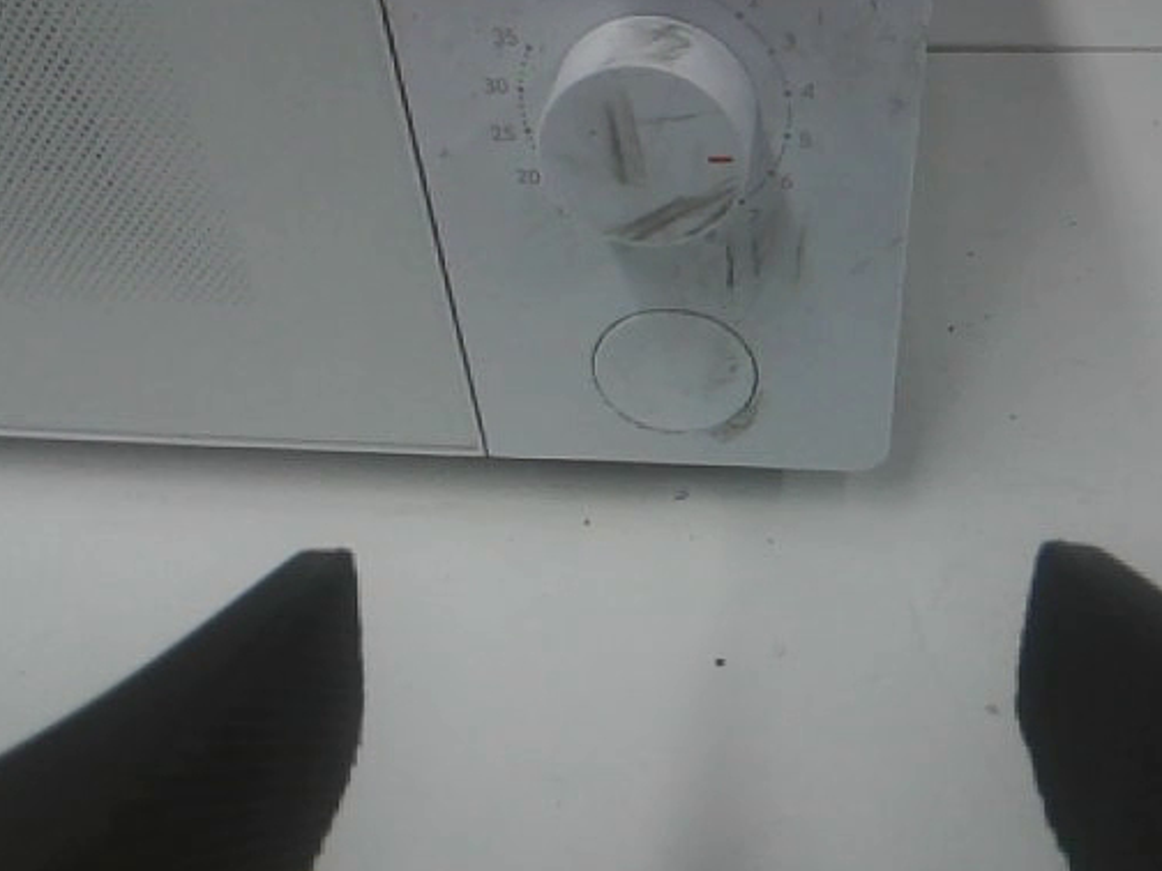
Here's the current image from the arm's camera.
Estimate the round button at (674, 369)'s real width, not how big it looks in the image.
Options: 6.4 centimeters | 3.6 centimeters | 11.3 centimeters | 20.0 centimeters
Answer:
3.6 centimeters
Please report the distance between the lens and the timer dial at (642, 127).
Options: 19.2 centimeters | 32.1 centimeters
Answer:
19.2 centimeters
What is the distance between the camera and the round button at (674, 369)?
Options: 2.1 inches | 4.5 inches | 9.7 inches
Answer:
9.7 inches
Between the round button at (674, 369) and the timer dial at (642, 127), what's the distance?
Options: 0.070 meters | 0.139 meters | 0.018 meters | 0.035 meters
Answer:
0.070 meters
